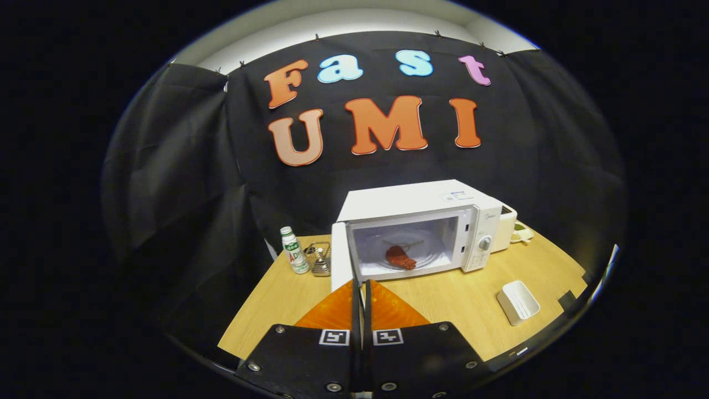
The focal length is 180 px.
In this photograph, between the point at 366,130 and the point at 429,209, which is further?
the point at 366,130

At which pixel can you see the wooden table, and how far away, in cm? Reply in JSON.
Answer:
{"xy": [443, 305], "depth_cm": 36.1}

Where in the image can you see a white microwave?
(421, 221)

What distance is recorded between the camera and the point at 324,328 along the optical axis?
74mm

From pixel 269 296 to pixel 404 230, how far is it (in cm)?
53.8

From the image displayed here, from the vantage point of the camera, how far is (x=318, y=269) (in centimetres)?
55.8

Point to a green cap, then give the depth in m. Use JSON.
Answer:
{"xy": [286, 231], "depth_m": 0.523}

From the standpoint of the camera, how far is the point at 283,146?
807 mm

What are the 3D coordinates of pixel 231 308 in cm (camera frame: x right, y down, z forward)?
(-63.8, 58.2, 58.3)

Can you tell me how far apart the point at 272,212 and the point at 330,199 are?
35.8 cm

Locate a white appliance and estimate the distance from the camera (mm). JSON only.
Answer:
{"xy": [507, 228], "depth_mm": 442}

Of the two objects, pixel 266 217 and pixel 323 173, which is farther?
pixel 266 217

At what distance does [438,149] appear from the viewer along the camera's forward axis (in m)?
0.765

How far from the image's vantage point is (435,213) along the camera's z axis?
385 mm

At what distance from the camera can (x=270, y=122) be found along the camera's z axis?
76.2 cm

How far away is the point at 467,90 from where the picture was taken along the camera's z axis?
61.9 centimetres

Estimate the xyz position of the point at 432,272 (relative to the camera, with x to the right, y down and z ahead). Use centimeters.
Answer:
(21.6, 22.4, 47.5)

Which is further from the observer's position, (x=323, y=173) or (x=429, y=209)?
(x=323, y=173)

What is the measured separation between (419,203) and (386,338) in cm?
40.2

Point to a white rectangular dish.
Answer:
(518, 302)

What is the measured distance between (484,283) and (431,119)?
2.597 ft

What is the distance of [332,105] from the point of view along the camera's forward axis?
71.8 cm
